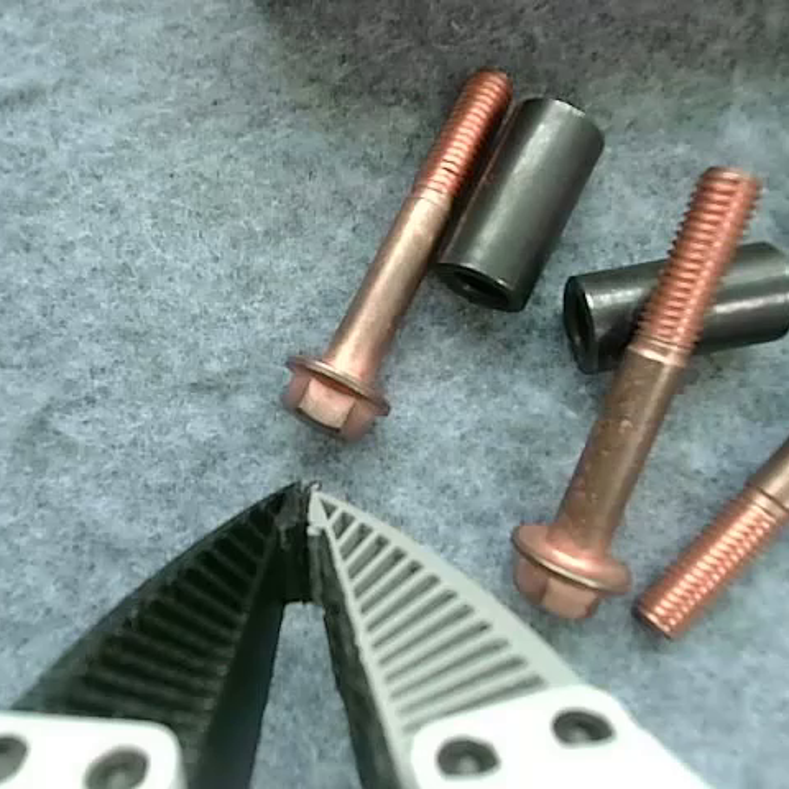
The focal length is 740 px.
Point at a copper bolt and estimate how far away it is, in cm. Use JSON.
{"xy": [566, 566], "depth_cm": 12.1}
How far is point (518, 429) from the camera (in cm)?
13.9
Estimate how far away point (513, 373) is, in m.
0.140
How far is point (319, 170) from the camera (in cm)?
14.6
